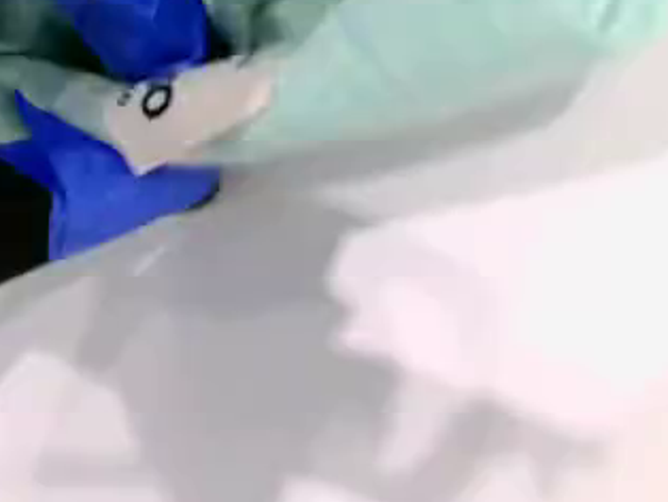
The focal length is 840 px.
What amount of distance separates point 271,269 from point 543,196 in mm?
48

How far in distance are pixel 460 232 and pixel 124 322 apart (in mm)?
67

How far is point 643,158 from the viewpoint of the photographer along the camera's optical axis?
0.132 metres

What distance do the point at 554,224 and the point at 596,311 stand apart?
0.58 inches

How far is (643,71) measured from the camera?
0.437ft

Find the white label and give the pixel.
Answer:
(175, 107)

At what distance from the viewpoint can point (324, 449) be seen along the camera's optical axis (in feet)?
0.481

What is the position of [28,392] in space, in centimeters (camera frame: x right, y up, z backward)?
(-6.3, -2.9, -16.8)

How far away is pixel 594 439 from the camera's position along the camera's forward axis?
0.434 feet

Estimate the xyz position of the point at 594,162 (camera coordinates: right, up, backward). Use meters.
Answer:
(0.040, 0.014, -0.135)

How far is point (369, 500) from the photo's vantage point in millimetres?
143

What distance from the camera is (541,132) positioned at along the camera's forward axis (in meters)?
0.138

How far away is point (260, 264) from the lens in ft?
0.501

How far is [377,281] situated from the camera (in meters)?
0.145
